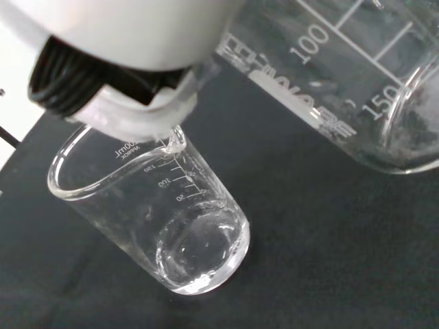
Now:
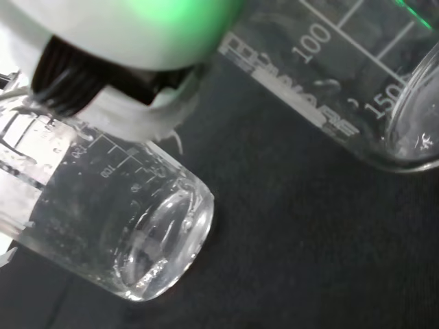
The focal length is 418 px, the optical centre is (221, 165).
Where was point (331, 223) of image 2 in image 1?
[354, 281]
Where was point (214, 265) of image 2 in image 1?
[253, 283]
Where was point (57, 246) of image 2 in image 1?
[147, 251]
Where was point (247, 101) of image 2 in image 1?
[277, 143]
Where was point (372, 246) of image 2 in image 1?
[384, 307]
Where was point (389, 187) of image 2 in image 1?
[399, 268]
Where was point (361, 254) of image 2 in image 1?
[376, 310]
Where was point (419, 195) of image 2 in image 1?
[419, 281]
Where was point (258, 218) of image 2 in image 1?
[292, 256]
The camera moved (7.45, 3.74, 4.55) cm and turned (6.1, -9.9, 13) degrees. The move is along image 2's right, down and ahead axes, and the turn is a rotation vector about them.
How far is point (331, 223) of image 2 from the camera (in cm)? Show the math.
In image 1: (354, 281)
Lens distortion: small
Corrected for the turn = (354, 281) rotated by (-6.1, 9.9, -13) degrees = (477, 296)
Disparity in x = 477 - 331 = 146 px
Pixels from centre = 477 - 221 = 256 px
Depth = (focal length * move right - pixels from centre * move ahead) / disparity = (418 * 7.45 - 256 * 4.55) / 146 = (3114.1 - 1164.8) / 146 = 1949.3 / 146 = 13.4 cm
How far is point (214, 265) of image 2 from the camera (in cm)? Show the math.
In image 1: (253, 283)
Lens distortion: small
Corrected for the turn = (253, 283) rotated by (-6.1, 9.9, -13) degrees = (363, 318)
Disparity in x = 363 - 214 = 149 px
Pixels from centre = 363 - 221 = 142 px
Depth = (focal length * move right - pixels from centre * move ahead) / disparity = (418 * 7.45 - 142 * 4.55) / 149 = (3114.1 - 646.1) / 149 = 2468 / 149 = 16.6 cm
